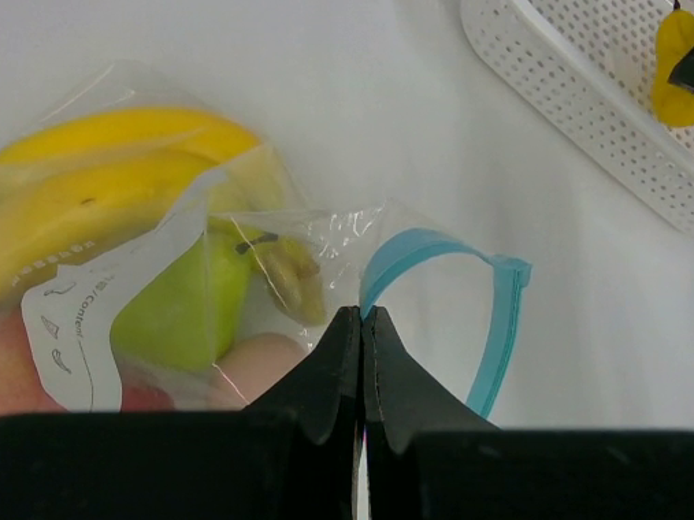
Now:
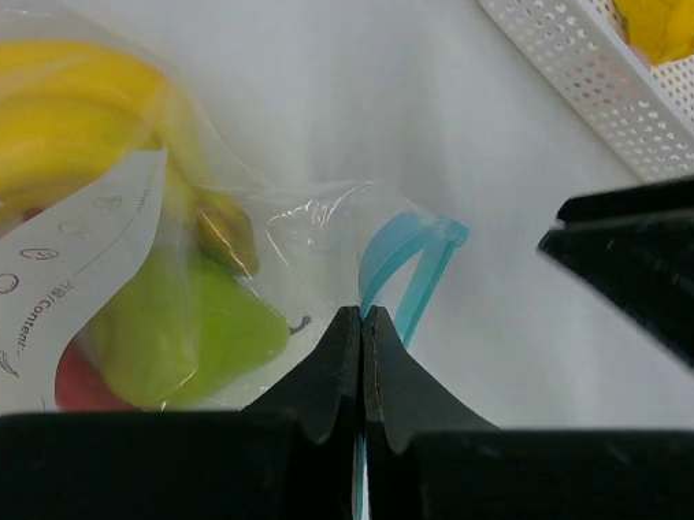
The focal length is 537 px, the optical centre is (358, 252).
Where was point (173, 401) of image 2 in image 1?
hidden
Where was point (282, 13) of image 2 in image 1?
[278, 82]
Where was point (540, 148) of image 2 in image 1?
[544, 189]
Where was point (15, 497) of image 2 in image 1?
on the gripper
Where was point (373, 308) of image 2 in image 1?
on the gripper
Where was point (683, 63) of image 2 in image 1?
out of view
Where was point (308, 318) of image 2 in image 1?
hidden
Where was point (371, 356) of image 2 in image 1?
on the gripper
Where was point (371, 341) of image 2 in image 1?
on the gripper
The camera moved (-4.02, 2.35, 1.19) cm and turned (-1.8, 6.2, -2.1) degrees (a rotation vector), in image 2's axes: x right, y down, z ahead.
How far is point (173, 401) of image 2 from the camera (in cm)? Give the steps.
In image 1: hidden, so can't triangulate
Depth by eye ≈ 22.8 cm
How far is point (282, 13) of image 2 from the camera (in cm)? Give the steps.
In image 1: (278, 82)
Lens distortion: small
Corrected for the turn = (278, 82) rotated by (1.8, -6.2, 2.1) degrees = (223, 55)
Parallax in x = 223 − 282 = -59 px
Pixels from centre = 223 − 358 = -135 px
Depth = (focal length × move right − pixels from centre × move ahead) / parallax = (537 × (-4.02) − (-135) × 1.19) / (-59) = (-2158.74 − (-160.65)) / (-59) = -1998.09 / (-59) = 33.9 cm
